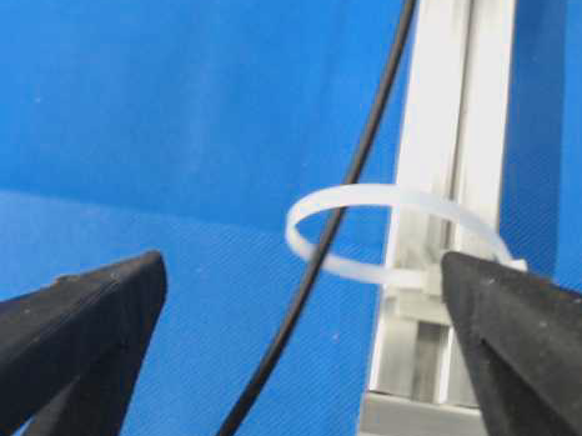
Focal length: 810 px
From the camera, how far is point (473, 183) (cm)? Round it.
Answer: Approximately 23 cm.
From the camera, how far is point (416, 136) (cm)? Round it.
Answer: Approximately 24 cm.
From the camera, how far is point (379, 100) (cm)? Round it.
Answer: Approximately 27 cm.
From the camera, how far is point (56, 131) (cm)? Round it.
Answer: Approximately 28 cm.
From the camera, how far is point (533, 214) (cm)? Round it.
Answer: Approximately 26 cm.
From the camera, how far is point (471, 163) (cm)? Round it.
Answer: Approximately 23 cm.
